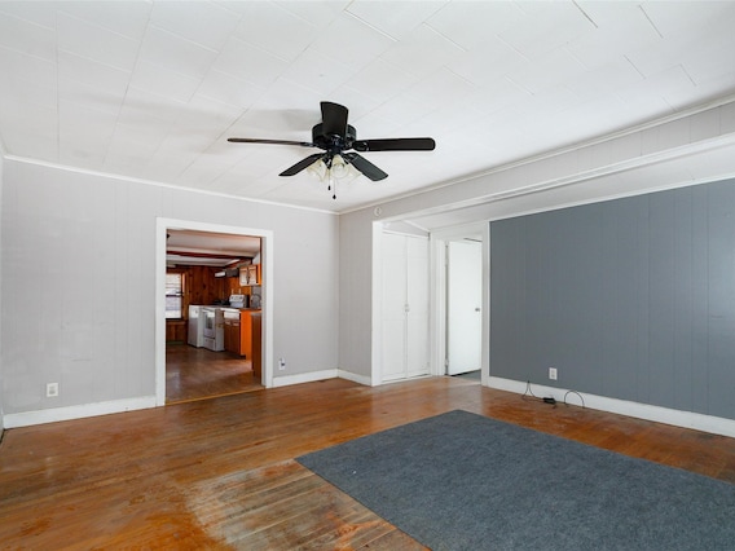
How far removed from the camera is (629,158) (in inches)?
117

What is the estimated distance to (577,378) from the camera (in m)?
4.42

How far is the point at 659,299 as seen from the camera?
153 inches

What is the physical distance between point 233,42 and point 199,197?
3043 mm

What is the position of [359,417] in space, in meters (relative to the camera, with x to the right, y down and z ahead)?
(-0.08, 1.38, 3.98)

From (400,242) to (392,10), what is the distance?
13.4 ft

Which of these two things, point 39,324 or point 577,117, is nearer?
point 577,117

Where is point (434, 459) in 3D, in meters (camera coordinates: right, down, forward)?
(0.48, 1.33, 2.94)

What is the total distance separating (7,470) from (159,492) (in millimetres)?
1213

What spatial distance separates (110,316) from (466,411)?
3.73 meters

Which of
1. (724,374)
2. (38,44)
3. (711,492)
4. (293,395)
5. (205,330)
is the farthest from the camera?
(205,330)

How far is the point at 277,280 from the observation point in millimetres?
5355

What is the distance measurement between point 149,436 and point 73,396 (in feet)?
3.60

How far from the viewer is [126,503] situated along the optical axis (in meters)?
2.36

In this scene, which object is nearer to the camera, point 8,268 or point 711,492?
point 711,492

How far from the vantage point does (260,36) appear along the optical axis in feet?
6.38

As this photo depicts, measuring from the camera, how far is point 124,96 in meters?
2.52

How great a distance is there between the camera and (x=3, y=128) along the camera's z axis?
300cm

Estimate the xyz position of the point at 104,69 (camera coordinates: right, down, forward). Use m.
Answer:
(-1.42, -1.11, 2.21)

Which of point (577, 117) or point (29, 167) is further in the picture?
point (29, 167)

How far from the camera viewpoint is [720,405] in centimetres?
348

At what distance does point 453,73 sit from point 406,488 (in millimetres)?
2454

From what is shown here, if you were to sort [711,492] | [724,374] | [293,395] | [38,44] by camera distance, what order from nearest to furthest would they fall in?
[38,44] < [711,492] < [724,374] < [293,395]
